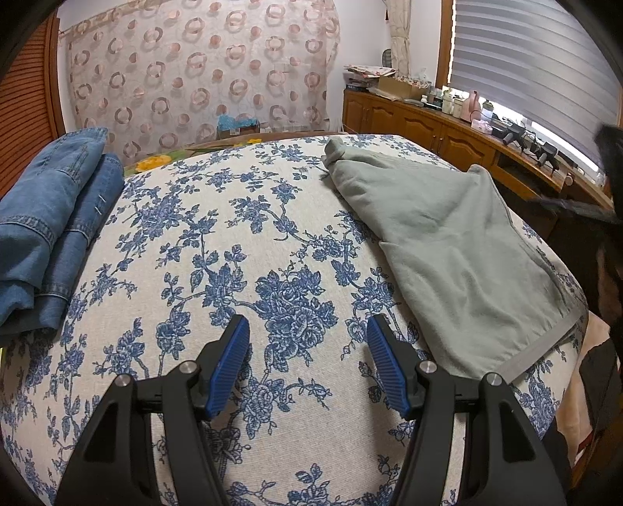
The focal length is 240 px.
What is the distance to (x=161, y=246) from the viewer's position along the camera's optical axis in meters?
0.173

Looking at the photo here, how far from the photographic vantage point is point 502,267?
171mm

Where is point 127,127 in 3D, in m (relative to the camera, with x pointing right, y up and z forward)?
(-1.442, 1.029, 1.258)

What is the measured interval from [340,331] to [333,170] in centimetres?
16.4

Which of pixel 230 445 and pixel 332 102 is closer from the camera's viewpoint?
pixel 230 445

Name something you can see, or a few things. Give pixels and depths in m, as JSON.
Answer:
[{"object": "blue-flowered cloth", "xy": [234, 241], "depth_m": 0.180}, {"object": "grey-green pants", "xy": [460, 253], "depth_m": 0.177}]

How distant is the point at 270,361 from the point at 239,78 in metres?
2.041

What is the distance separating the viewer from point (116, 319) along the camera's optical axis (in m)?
0.121

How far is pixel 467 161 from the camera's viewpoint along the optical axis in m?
1.030

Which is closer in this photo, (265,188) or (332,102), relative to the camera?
(265,188)

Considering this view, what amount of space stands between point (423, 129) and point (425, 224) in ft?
4.786

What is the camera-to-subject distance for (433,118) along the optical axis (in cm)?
113.0

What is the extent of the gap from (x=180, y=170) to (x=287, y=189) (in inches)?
6.55

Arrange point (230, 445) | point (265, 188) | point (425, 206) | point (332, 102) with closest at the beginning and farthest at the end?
point (230, 445) < point (425, 206) < point (265, 188) < point (332, 102)

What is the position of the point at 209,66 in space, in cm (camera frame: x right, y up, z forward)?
(-76.4, 146.2, 126.5)

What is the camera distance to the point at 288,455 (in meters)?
0.081

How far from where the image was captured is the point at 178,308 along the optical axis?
13.4 cm

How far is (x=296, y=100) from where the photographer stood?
1.703 metres
